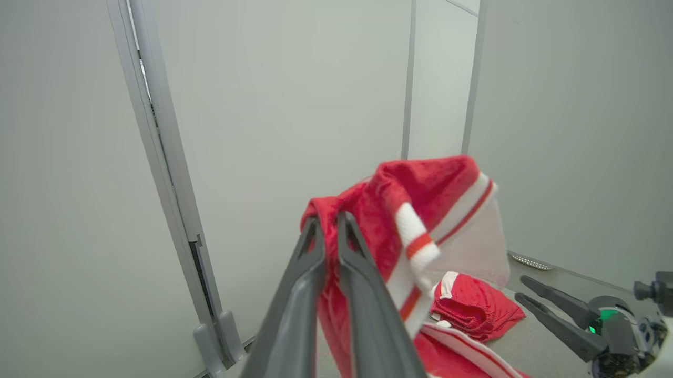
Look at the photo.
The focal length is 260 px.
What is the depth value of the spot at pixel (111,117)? 35.6 cm
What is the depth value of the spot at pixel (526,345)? 45.4 cm
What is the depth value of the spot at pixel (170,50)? 38.8 cm
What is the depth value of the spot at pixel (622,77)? 54.2 cm
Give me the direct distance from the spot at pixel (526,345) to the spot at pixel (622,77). 62.7 cm
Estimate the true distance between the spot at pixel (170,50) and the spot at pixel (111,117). 13.5 cm
